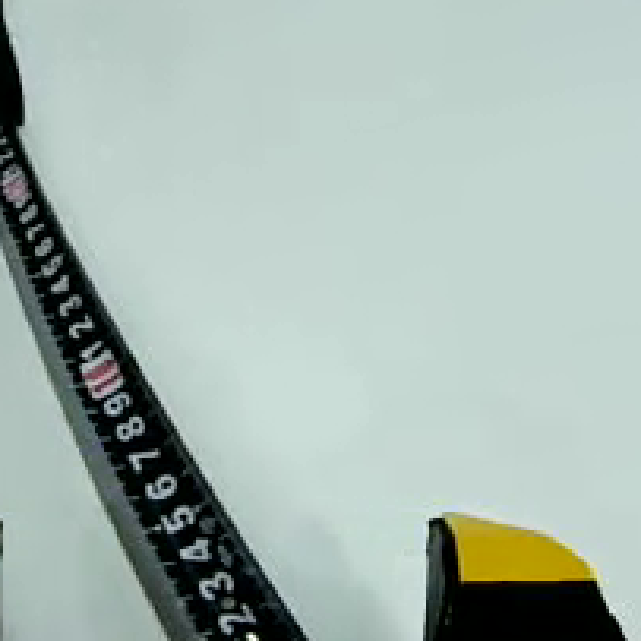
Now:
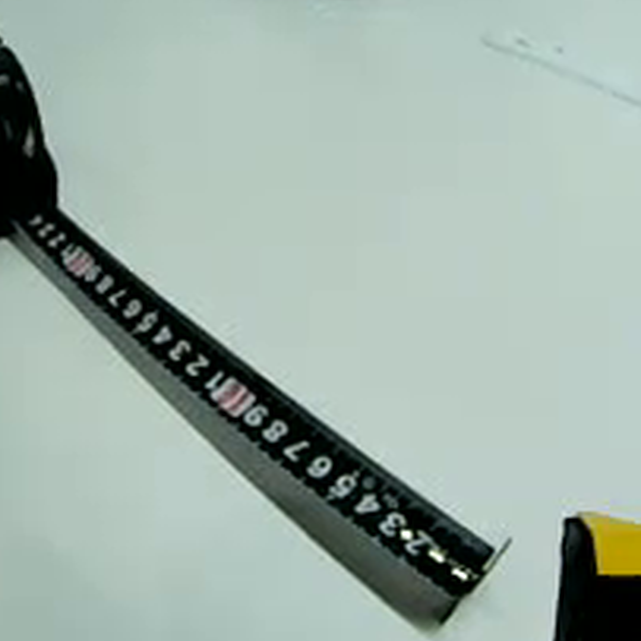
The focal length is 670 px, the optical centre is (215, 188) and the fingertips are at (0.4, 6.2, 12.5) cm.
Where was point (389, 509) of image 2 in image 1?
[220, 566]
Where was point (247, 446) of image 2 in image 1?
[94, 440]
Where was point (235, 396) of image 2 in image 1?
[104, 374]
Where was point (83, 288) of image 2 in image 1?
[9, 216]
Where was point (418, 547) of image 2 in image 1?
[235, 625]
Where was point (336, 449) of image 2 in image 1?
[184, 471]
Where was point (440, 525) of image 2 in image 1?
[270, 607]
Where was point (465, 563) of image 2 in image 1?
out of view
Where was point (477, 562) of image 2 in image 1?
out of view
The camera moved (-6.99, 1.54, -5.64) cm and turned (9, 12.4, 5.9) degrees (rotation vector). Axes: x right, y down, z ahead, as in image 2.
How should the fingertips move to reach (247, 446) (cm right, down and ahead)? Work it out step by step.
Same point in image 1: (94, 440)
Lens distortion: noticeable, but triangulation still works here
With the camera's turn undone = (94, 440) rotated by (-9, -12.4, -5.9) degrees = (-44, 612)
Parallax in x = -44 - 247 = -291 px
Pixels from centre = -44 - 215 = -259 px
Depth = (focal length * move right - pixels from centre * move ahead) / parallax = (670 * (-6.99) - (-259) * (-5.64)) / (-291) = (-4683.3 - 1460.76) / (-291) = -6144.06 / (-291) = 21.1 cm
Right of the camera ~ 1.1 cm
Down from the camera ~ 8.6 cm
Offset = (right, down, depth) - fingertips = (1.1, 8.6, 21.1) - (0.4, 6.2, 12.5) = (0.7, 2.4, 8.6) cm
Between the fingers? no
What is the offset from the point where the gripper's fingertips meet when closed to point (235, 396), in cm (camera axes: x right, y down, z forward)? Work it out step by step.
Same point in image 1: (104, 374)
Lens distortion: small
With the camera's turn undone = (104, 374) rotated by (-9, -12.4, -5.9) degrees = (-37, 530)
Parallax in x = -37 - 235 = -272 px
Pixels from centre = -37 - 215 = -252 px
Depth = (focal length * move right - pixels from centre * move ahead) / parallax = (670 * (-6.99) - (-252) * (-5.64)) / (-272) = (-4683.3 - 1421.28) / (-272) = -6104.58 / (-272) = 22.4 cm
Right of the camera ~ 0.7 cm
Down from the camera ~ 7.2 cm
Offset = (right, down, depth) - fingertips = (0.7, 7.2, 22.4) - (0.4, 6.2, 12.5) = (0.3, 1.0, 9.9) cm
Between the fingers? no
